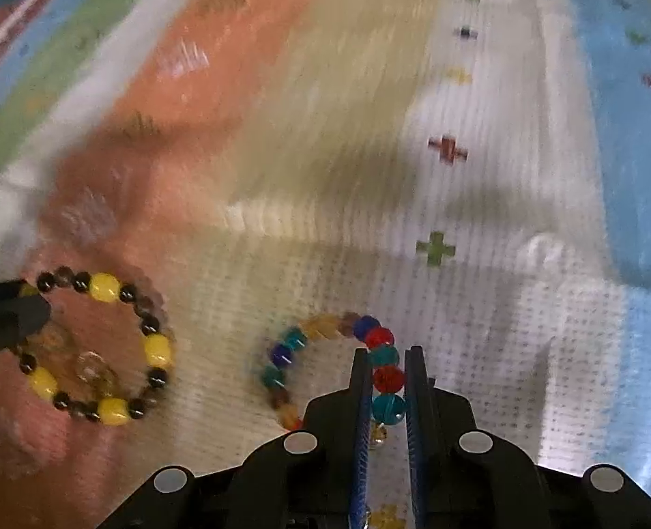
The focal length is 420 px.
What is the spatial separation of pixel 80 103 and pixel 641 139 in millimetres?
383

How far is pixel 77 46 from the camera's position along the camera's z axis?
0.306 metres

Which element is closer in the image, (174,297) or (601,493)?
(601,493)

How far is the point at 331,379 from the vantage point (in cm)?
16.1

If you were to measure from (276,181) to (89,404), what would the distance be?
0.465ft

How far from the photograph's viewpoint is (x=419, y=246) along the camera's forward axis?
174 millimetres

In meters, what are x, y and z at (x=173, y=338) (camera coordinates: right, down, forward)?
(-0.070, 0.033, 0.180)

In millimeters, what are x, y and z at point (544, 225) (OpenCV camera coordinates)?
(96, -18, 168)

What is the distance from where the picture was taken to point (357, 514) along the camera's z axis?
69mm

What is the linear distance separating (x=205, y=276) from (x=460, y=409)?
13.5 cm

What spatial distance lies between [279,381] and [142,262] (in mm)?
94

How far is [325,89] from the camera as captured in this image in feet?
0.748

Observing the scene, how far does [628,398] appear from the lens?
132 millimetres

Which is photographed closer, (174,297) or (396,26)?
(174,297)

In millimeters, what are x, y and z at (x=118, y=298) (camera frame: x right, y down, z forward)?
(-101, 16, 185)

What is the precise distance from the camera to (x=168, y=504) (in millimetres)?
63

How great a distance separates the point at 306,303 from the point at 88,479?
0.452 feet

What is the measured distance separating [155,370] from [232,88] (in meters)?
0.170

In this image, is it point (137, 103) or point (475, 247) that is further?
point (137, 103)

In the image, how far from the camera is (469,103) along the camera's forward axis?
0.684 ft

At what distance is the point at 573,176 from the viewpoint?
0.182m

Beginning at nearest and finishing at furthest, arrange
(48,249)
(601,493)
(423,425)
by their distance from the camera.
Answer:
(601,493), (423,425), (48,249)

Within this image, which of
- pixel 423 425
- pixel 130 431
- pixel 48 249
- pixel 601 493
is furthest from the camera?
pixel 48 249
